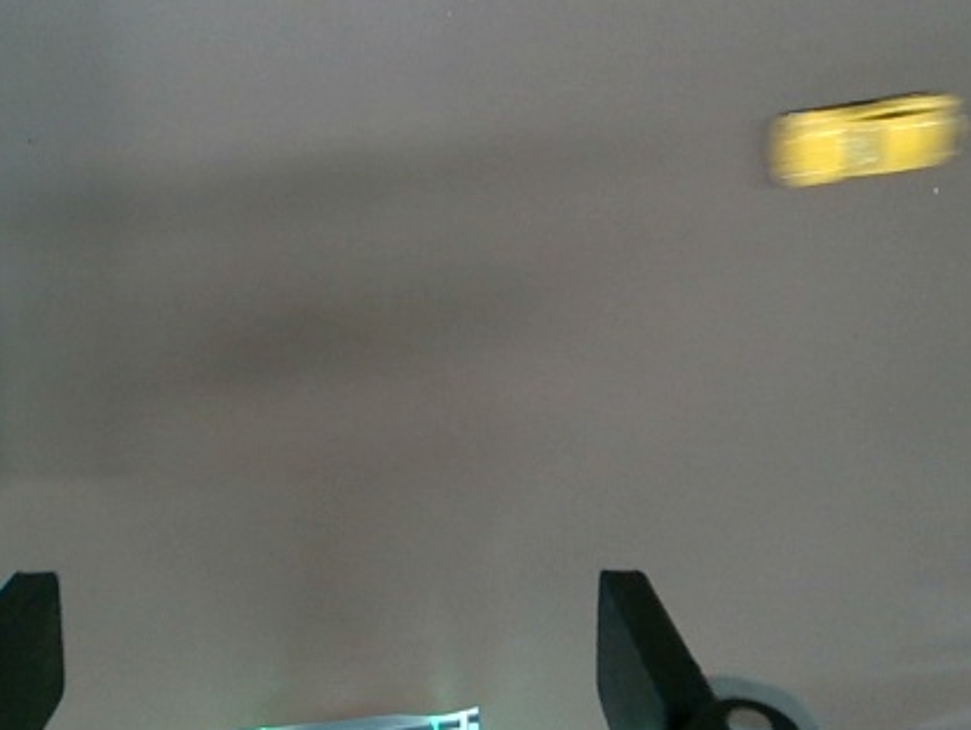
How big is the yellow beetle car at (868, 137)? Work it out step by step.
True size ~ 11.7 cm
Endpoints: (770, 153), (965, 123)
Size in the image = sqrt((965 - 770)**2 + (153 - 123)**2) = 197 px
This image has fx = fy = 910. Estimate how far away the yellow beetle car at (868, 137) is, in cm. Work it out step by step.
Depth = focal length * true size / size in the image = 910 * 11.7 / 197 = 54.0 cm
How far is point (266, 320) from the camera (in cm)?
53.1
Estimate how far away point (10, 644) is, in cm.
13.0
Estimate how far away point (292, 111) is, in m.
0.492
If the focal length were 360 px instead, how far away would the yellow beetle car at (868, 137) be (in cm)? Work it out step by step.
Depth = focal length * true size / size in the image = 360 * 11.7 / 197 = 21.4 cm
